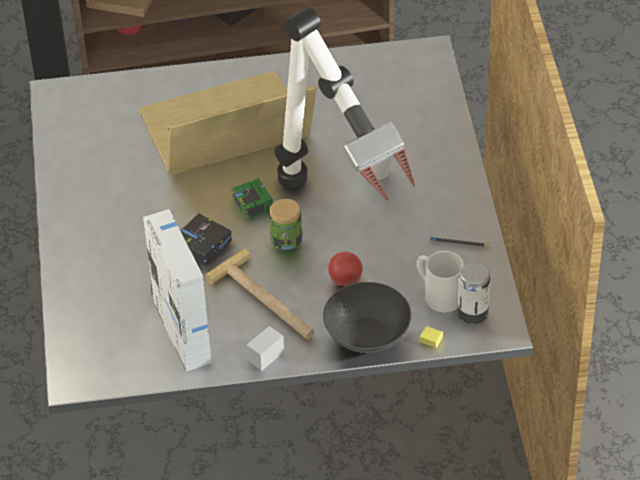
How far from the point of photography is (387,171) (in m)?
4.735

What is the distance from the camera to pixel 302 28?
4.317 meters

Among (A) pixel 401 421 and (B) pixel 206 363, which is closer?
(B) pixel 206 363

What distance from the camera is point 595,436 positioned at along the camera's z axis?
17.531 ft

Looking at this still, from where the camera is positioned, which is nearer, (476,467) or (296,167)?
(296,167)

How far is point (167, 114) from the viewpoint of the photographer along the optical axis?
4.891 m

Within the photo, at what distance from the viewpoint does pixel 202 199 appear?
471.5 cm

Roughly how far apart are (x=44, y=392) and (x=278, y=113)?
123.6cm

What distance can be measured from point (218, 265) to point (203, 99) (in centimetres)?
54.6

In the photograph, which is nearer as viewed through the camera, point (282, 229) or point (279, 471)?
point (282, 229)

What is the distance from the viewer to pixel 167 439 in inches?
211.48

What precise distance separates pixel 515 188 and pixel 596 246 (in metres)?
0.845

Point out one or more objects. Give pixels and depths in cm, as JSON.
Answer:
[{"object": "bowl", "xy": [367, 316], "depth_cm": 445.7}, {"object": "box", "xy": [177, 290], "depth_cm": 417.9}]

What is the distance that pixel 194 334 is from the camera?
169.16 inches

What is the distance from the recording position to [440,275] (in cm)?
449.4

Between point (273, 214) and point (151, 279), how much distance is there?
314 mm

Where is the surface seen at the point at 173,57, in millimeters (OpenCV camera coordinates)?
(-407, -507, 5715)

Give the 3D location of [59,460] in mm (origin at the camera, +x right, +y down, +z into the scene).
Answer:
(-676, 572, 5334)
